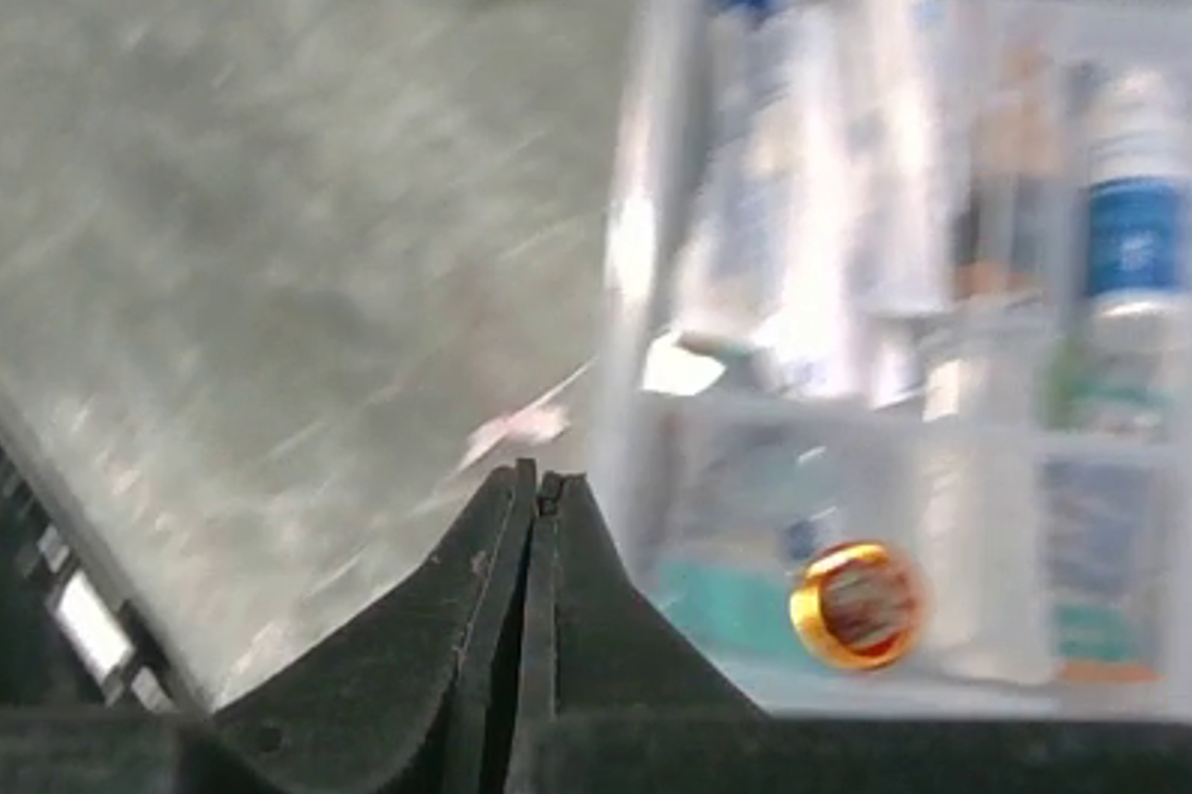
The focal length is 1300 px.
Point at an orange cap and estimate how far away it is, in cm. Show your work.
Pixel: (861, 603)
Edge pixels: (789, 606), (920, 606)
Apparent size = 920 - 789 = 131 px
Real size ~ 2.7 cm
Distance from the camera = focal length * real size / apparent size = 1300 * 2.7 / 131 = 26.8 cm
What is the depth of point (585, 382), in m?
0.392
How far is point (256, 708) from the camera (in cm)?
8.3
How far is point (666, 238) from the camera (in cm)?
27.4
